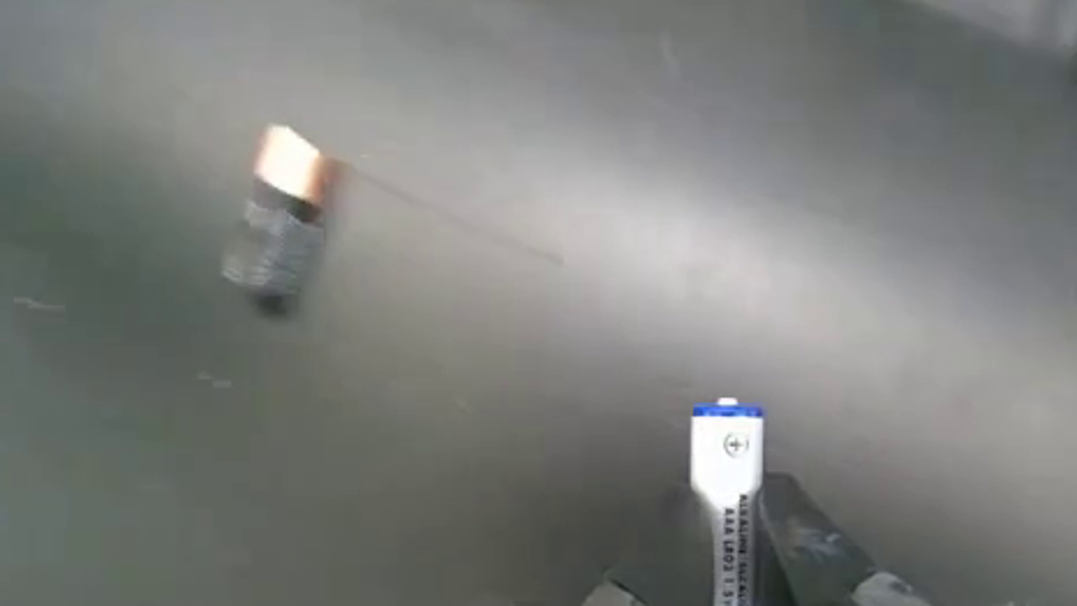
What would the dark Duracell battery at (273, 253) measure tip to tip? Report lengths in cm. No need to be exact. 4 cm
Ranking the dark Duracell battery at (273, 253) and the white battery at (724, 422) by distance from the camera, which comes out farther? the dark Duracell battery
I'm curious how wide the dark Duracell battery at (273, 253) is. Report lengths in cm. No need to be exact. 2 cm
